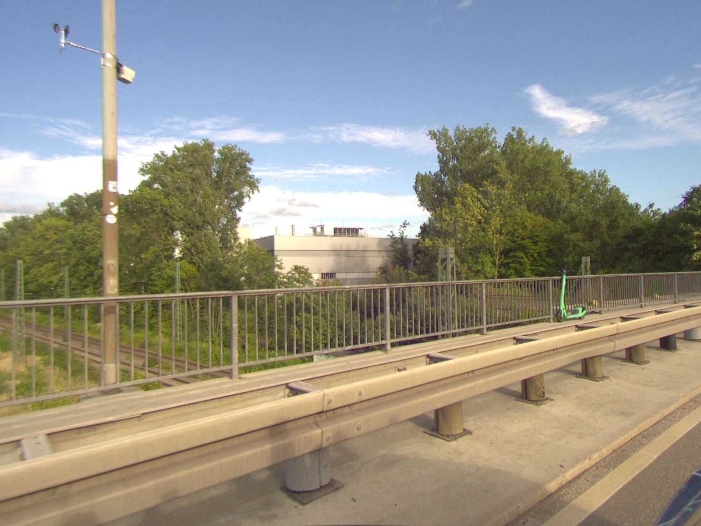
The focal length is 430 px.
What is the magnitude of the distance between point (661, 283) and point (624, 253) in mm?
40439

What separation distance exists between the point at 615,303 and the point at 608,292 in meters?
2.70

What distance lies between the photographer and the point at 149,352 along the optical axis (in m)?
56.3

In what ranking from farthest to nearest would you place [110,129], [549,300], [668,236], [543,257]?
[543,257]
[668,236]
[549,300]
[110,129]

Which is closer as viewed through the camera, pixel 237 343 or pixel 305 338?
pixel 305 338

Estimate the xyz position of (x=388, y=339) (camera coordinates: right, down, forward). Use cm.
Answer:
(340, 652, 3860)

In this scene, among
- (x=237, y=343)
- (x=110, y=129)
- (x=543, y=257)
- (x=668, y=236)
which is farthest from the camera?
(x=237, y=343)

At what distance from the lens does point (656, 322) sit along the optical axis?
5638mm

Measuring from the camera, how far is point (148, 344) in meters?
59.6

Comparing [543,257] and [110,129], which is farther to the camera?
[543,257]

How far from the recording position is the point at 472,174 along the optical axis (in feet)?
234

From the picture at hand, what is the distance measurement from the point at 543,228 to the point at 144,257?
60.9 meters

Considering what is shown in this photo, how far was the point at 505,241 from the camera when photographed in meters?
52.6

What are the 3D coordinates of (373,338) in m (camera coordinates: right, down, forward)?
(2.04, 6.48, 39.14)

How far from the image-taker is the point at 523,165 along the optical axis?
72.1 meters

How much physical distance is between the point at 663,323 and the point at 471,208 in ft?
141

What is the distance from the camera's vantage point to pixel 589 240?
48632 mm

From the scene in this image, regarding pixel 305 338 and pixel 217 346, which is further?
pixel 217 346

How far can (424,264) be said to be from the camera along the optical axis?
50.9 metres

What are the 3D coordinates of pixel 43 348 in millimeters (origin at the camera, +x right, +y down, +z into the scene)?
(-39761, 10672, 57174)

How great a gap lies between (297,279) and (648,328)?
4567 centimetres

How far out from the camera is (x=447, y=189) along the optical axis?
249ft

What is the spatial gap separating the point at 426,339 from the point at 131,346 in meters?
45.5
